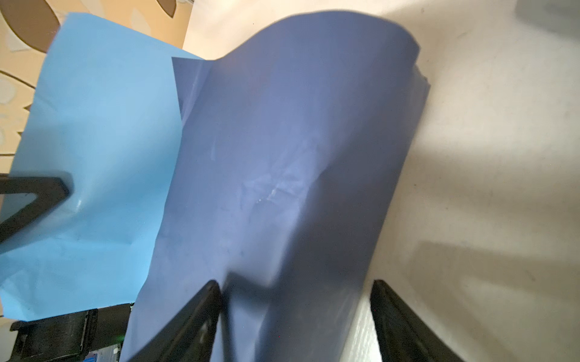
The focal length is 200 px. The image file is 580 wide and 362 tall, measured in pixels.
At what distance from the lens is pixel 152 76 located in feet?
0.55

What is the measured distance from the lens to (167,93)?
17.2 cm

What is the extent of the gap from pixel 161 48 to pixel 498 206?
0.24 metres

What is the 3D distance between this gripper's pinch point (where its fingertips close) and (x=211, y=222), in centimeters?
5.6

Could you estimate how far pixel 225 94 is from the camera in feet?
0.40

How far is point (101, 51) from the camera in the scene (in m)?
0.15

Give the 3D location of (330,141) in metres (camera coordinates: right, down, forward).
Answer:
(0.011, -0.011, 0.068)

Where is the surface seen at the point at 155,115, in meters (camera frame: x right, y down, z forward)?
(-0.120, -0.048, 0.171)

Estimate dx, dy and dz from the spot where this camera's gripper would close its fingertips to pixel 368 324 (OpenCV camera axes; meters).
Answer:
(0.043, 0.032, 0.025)

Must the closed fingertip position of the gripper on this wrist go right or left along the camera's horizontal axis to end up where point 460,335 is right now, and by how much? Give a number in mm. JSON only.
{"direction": "right", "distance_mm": 76}

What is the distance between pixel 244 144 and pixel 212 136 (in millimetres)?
48

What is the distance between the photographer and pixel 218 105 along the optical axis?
5.05 inches

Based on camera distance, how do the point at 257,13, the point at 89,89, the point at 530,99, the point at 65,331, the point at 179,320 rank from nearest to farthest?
the point at 179,320
the point at 530,99
the point at 89,89
the point at 257,13
the point at 65,331

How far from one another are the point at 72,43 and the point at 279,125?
7.35 inches

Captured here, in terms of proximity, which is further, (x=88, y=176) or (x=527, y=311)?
(x=88, y=176)

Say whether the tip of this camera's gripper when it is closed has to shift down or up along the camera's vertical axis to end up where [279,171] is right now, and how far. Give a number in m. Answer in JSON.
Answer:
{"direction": "up", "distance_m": 0.052}

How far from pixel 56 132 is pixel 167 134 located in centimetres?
7.0

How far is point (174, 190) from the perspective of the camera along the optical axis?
0.556ft

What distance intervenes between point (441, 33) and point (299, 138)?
0.378 feet

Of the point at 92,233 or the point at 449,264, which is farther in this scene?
the point at 92,233

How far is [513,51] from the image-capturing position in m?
0.09

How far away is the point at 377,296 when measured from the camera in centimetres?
8.8

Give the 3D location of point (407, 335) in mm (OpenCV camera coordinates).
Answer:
(36, 48, 66)

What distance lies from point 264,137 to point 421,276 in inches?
4.09

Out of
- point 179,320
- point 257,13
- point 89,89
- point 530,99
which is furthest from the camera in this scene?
point 257,13

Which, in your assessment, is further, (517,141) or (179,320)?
(517,141)

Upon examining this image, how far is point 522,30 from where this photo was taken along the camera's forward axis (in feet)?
0.31
